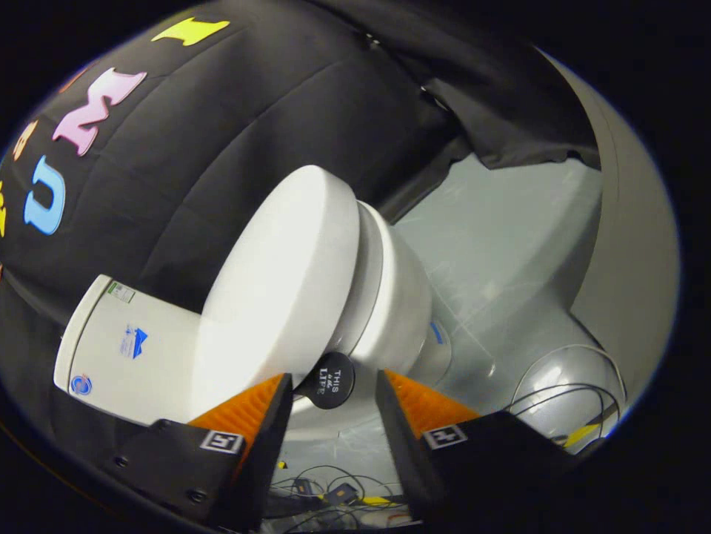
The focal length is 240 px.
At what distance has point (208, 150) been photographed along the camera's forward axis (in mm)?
494

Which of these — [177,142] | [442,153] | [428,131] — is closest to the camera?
[177,142]

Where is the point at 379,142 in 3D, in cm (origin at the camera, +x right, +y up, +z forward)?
(8.5, 44.9, 66.8)

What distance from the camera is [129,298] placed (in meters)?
0.364

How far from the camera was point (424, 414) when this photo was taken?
90 mm

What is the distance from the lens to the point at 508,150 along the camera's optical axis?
609 mm

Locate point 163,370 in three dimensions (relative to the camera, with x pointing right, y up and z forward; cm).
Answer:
(-36.4, -22.6, 31.4)

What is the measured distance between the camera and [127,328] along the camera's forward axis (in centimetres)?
31.2

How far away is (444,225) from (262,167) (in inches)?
22.20

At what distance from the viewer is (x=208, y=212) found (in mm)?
600

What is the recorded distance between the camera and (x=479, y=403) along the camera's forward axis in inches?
15.78

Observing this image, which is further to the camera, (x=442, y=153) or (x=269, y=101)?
(x=442, y=153)

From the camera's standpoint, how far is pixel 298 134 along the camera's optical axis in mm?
569

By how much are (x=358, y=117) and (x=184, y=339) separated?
810 millimetres

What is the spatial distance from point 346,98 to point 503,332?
81.0 centimetres

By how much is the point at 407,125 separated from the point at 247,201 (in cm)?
58.2

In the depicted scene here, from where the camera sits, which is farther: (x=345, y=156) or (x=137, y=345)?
(x=345, y=156)

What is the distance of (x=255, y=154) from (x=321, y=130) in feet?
0.659

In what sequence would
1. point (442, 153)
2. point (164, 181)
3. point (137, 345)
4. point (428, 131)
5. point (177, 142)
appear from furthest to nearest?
point (442, 153), point (428, 131), point (164, 181), point (177, 142), point (137, 345)

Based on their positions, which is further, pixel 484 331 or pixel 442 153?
pixel 442 153

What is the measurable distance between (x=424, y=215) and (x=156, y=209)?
2.770 ft

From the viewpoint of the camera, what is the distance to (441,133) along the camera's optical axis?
2.338ft

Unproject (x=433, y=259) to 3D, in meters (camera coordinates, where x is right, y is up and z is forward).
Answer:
(0.224, 0.027, 0.670)
